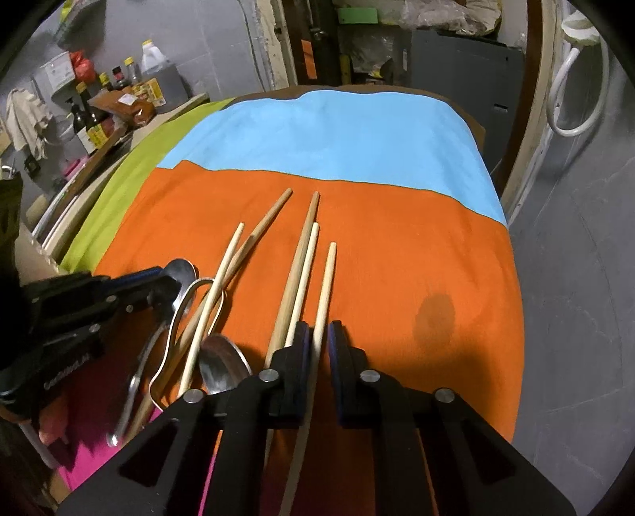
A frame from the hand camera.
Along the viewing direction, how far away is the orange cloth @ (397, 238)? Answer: 140mm
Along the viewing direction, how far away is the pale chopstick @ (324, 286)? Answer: 132mm
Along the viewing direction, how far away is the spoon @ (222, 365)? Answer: 94mm
